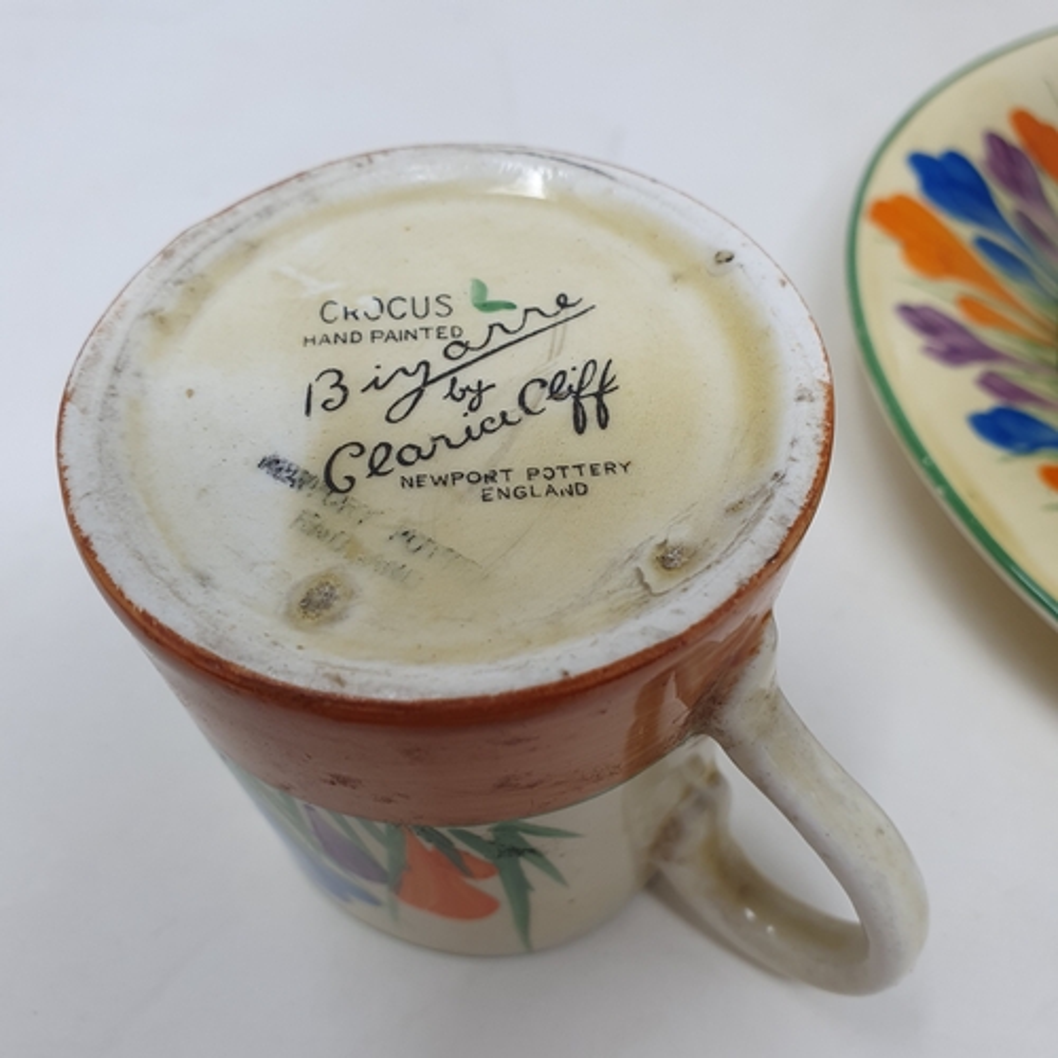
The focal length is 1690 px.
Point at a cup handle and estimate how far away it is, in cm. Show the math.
Location: (819, 824)
Edge pixels: (718, 709), (874, 989)
Apparent span = sqrt((874 - 718)^2 + (989 - 709)^2) = 321 px
Actual span ≈ 2.7 cm
Depth = focal length * actual span / apparent span = 1690 * 2.7 / 321 = 14.2 cm
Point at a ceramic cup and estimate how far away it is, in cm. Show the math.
Location: (485, 549)
Edge pixels: (225, 212), (828, 987)
Apparent span = sqrt((828 - 225)^2 + (987 - 212)^2) = 982 px
Actual span ≈ 8.0 cm
Depth = focal length * actual span / apparent span = 1690 * 8.0 / 982 = 13.8 cm
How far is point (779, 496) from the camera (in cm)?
13.1
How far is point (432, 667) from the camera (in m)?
0.123
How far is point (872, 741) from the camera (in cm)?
18.3
